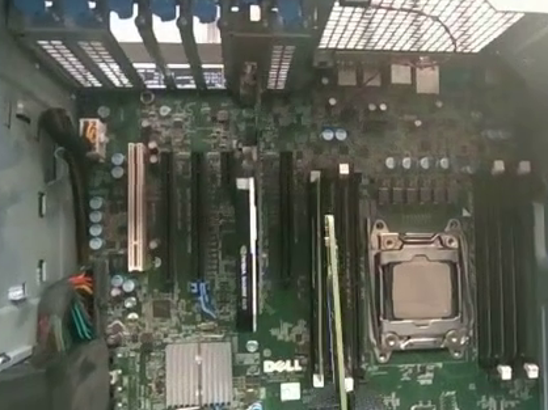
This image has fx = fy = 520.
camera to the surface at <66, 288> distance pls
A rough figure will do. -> about 30 centimetres
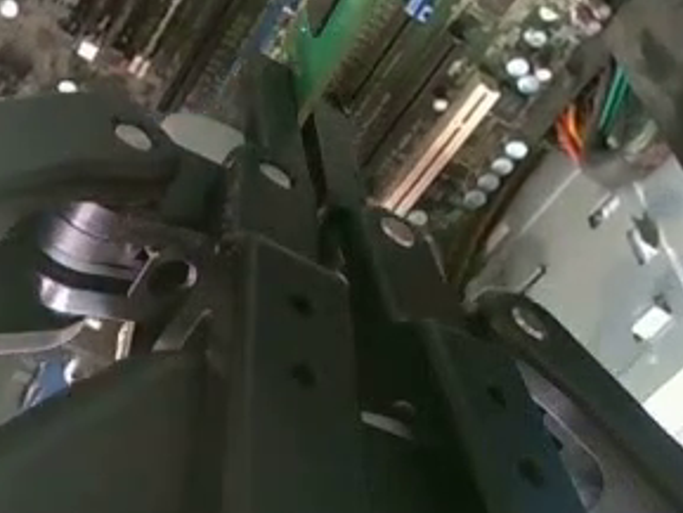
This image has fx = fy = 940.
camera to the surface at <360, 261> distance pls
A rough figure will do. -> about 13 centimetres
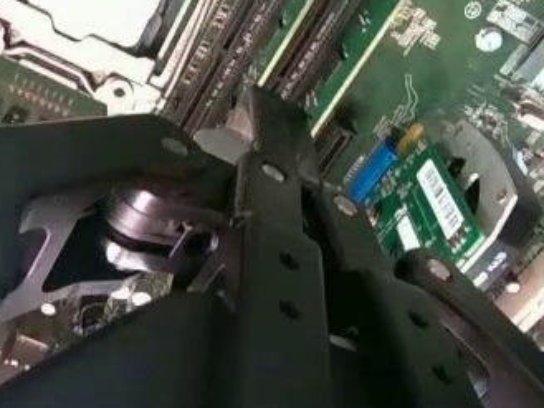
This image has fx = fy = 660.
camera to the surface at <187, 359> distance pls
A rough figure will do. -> about 8 centimetres
